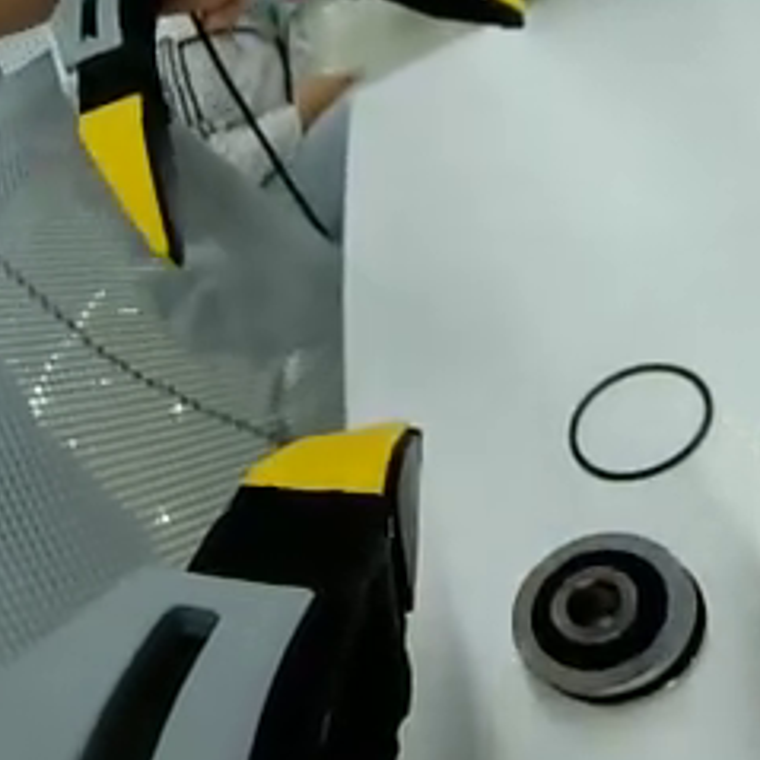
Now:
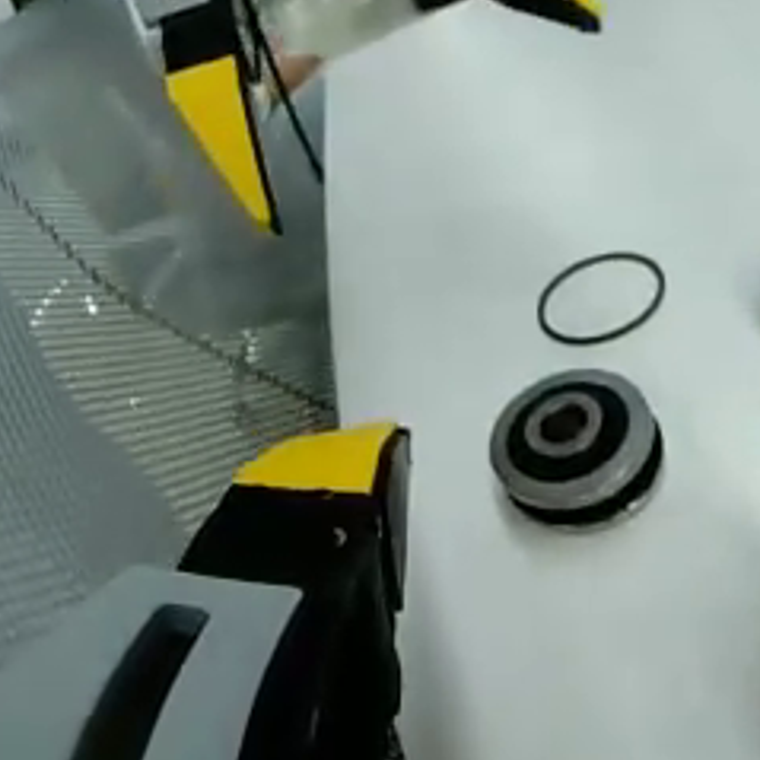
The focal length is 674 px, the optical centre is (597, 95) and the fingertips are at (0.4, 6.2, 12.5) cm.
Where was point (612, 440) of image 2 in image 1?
[649, 625]
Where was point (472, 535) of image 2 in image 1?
[508, 678]
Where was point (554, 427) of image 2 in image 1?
[585, 606]
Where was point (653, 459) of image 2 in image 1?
[695, 637]
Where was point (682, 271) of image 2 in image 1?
[728, 391]
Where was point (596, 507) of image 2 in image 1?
[634, 690]
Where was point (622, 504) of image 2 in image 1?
[661, 683]
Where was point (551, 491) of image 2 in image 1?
[587, 678]
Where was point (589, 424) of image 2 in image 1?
[624, 605]
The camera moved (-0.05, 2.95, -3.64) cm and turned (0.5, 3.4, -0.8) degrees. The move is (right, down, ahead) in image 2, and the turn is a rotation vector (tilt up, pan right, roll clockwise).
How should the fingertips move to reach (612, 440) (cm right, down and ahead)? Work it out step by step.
Match in image 1: (649, 625)
Lens distortion: too large to triangulate
Depth by eye ~ 14.2 cm
Right of the camera ~ 0.3 cm
Down from the camera ~ 8.0 cm
Offset = (right, down, depth) - fingertips = (0.3, 8.0, 14.2) - (0.4, 6.2, 12.5) = (-0.1, 1.8, 1.7) cm
Between the fingers? no
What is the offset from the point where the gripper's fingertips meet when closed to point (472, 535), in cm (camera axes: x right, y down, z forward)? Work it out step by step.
Match in image 1: (508, 678)
Lens distortion: too large to triangulate
Depth by eye ~ 14.4 cm
Right of the camera ~ -3.2 cm
Down from the camera ~ 11.3 cm
Offset = (right, down, depth) - fingertips = (-3.2, 11.3, 14.4) - (0.4, 6.2, 12.5) = (-3.6, 5.1, 1.9) cm
Between the fingers? no
